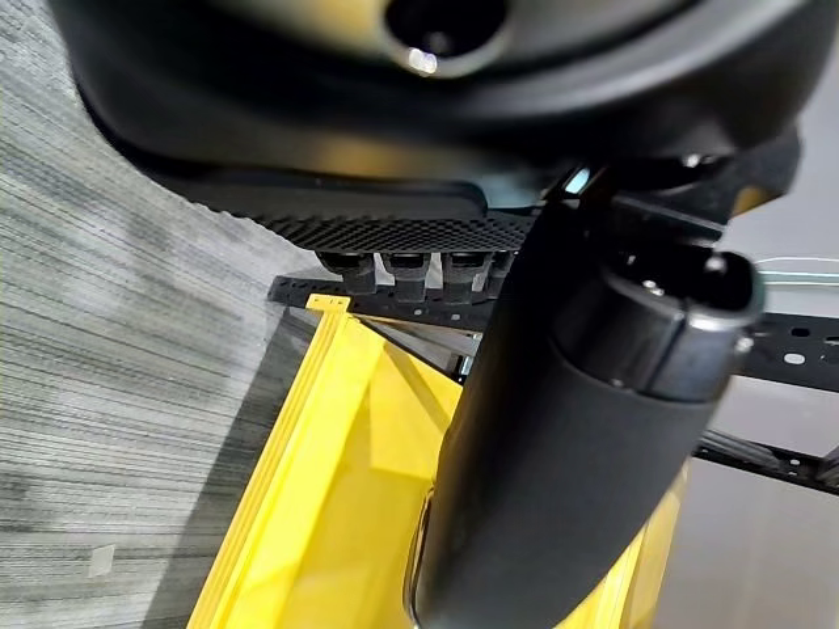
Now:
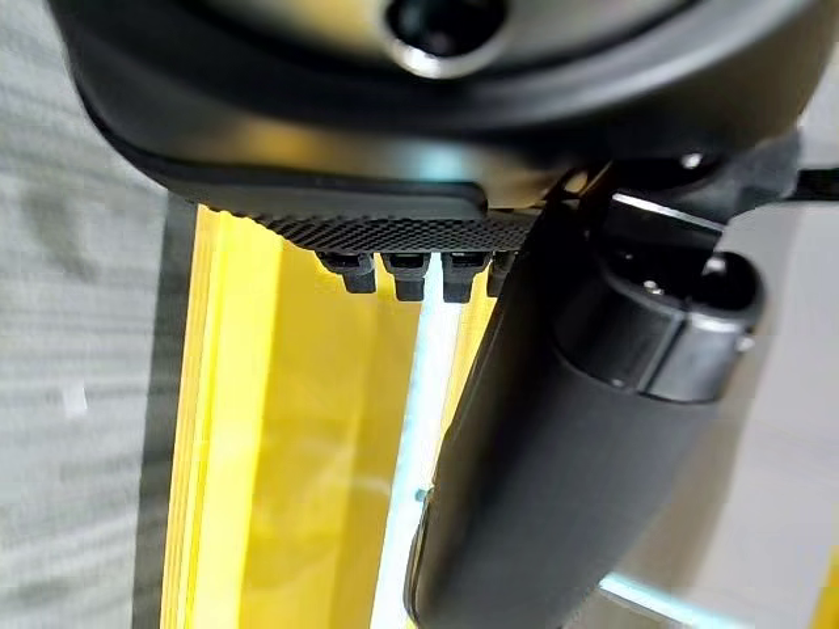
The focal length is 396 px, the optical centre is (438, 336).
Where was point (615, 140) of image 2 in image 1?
on the gripper
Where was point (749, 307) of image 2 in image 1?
on the gripper
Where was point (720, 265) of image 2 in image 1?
on the gripper
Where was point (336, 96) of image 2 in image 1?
on the gripper
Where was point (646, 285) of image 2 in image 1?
on the gripper
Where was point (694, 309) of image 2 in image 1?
on the gripper
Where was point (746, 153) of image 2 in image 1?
on the gripper
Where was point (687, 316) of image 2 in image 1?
on the gripper
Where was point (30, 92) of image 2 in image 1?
[183, 287]
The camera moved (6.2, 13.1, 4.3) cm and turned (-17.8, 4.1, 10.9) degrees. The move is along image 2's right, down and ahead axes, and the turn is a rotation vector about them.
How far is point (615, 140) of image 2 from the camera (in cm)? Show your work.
Match in image 1: it moves with the camera, so can't triangulate
Depth ≈ 4.8 cm
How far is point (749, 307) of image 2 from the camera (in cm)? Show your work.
Match in image 1: it moves with the camera, so can't triangulate
Depth ≈ 5.1 cm
